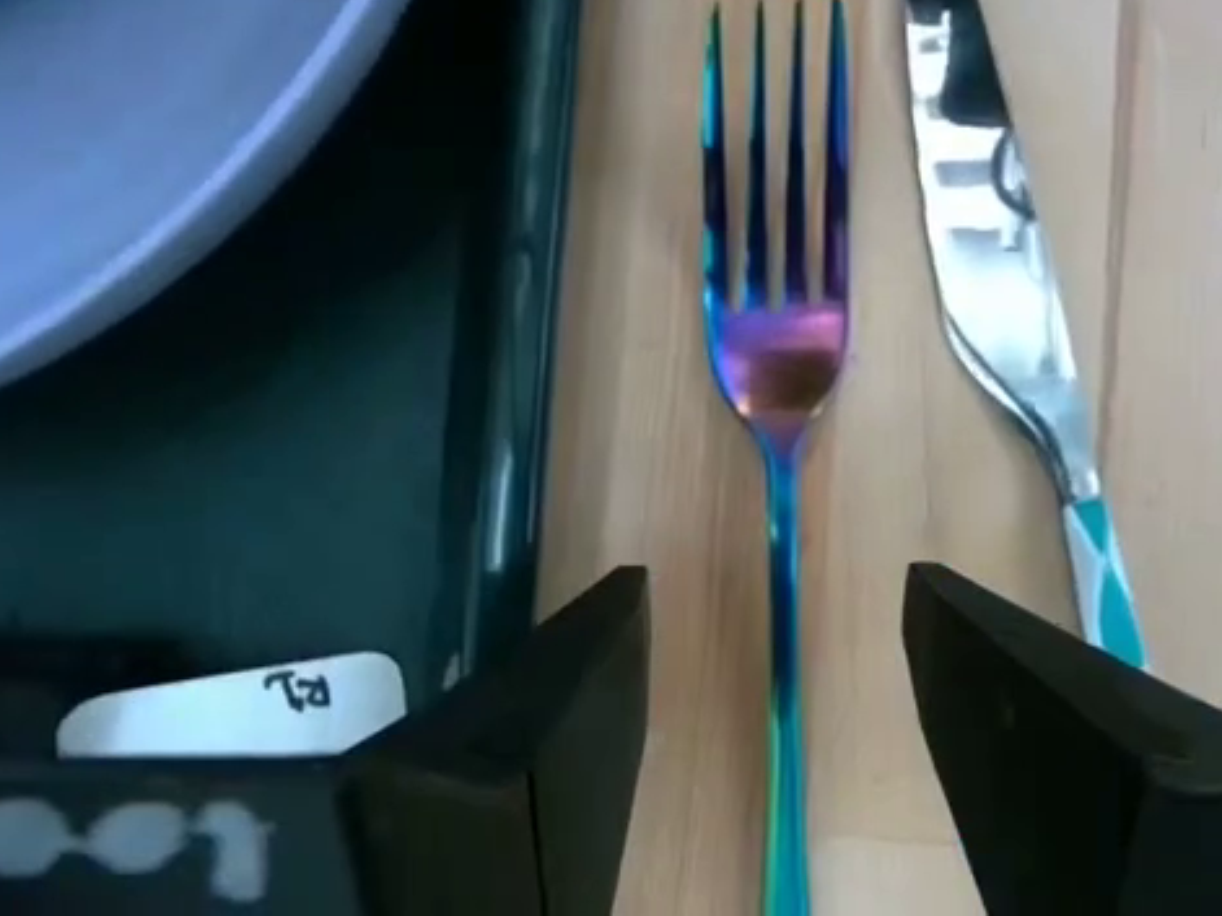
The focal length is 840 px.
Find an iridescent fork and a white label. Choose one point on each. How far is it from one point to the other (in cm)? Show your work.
Iridescent fork: at (777, 346), depth ~ 14.3 cm
White label: at (237, 696), depth ~ 13.3 cm
Gap across the image ~ 10.4 cm
Depth gap = 14.3 - 13.3 = 1.0 cm
Distance = sqrt(gap across the image**2 + depth gap**2) = sqrt(10.4**2 + 1.0**2) = 10.4 cm
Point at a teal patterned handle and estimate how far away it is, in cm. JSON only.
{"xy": [1103, 579], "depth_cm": 13.6}
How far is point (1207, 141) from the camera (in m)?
0.145
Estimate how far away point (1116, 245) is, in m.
0.145
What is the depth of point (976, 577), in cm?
14.1
